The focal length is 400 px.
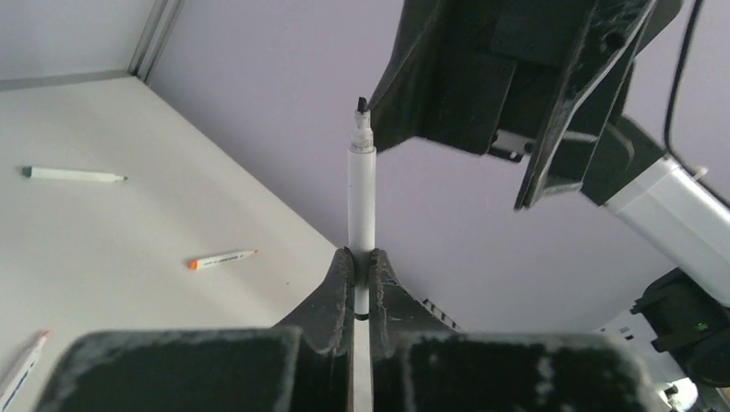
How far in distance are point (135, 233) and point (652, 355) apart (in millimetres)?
597

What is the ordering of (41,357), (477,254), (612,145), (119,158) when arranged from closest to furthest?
1. (612,145)
2. (41,357)
3. (119,158)
4. (477,254)

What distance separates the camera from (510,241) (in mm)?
731

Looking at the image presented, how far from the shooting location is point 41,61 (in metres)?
0.576

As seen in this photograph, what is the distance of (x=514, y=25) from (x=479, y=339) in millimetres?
189

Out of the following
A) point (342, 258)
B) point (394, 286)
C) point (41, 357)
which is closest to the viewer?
point (394, 286)

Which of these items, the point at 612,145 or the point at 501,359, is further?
the point at 612,145

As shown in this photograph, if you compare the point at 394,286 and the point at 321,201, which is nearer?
the point at 394,286

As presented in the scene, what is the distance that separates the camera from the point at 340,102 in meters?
0.711

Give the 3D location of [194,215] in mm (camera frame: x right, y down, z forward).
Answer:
(-252, 14, 585)

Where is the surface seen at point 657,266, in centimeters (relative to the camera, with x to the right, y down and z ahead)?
(51.1, 10.6, 68.0)

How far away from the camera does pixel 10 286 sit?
37.7 cm

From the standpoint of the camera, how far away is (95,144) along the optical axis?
56.1 centimetres

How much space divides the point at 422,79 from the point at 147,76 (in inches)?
30.34

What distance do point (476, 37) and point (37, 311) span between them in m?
0.450

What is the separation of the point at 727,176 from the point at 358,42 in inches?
24.08

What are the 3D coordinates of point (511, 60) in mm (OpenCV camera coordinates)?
(70, -70, 190)

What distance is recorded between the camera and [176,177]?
24.23 inches

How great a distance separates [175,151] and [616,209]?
62.5cm

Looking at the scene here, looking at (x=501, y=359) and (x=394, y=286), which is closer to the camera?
(x=501, y=359)

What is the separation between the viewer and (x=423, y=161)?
715mm

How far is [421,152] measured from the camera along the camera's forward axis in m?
0.710

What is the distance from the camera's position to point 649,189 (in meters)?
0.280
